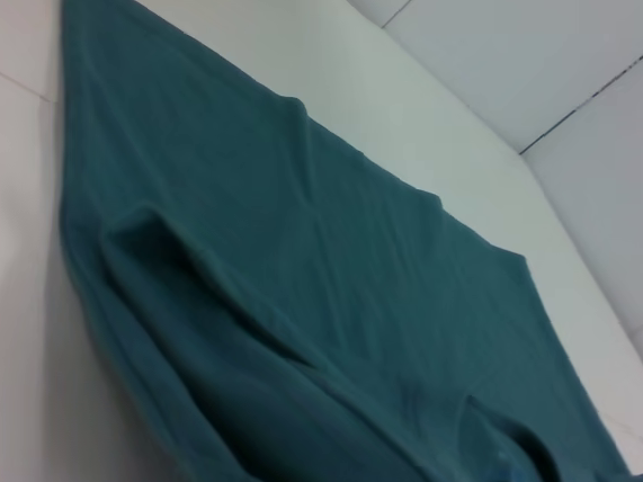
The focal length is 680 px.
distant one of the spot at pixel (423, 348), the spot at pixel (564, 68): the spot at pixel (564, 68)
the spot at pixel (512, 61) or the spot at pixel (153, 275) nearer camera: the spot at pixel (153, 275)
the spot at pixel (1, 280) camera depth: 23.6 centimeters
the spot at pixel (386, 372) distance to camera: 38.7 centimeters
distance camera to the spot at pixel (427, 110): 88.1 centimeters
